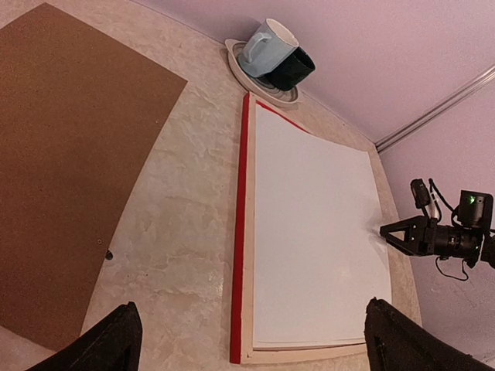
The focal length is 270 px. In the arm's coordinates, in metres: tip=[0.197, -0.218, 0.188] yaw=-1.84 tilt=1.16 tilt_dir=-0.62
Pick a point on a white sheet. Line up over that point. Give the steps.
White sheet: at (322, 258)
Spot straight below the gripper: (131, 327)
Offset right in the picture ~ 0.274 m
Offset up in the picture ~ 0.118 m
Picture right, in the arm's axes = (cos(yaw), sin(yaw)) = (cos(-1.84), sin(-1.84)) = (-0.266, -0.964)
Picture up, in the arm's axes = (-sin(yaw), cos(yaw)) = (0.964, -0.266)
Move = offset right * picture right + offset up * picture up = 0.274 * (-0.266, -0.964) + 0.118 * (0.964, -0.266) = (0.041, -0.296) m
Goal = tip + move = (0.197, -0.218) + (0.041, -0.296) = (0.238, -0.514) m
Length of the move = sqrt(0.041**2 + (-0.296)**2) = 0.299 m
Lined up before moving (within 0.02 m)? 0.299 >= 0.02, so no
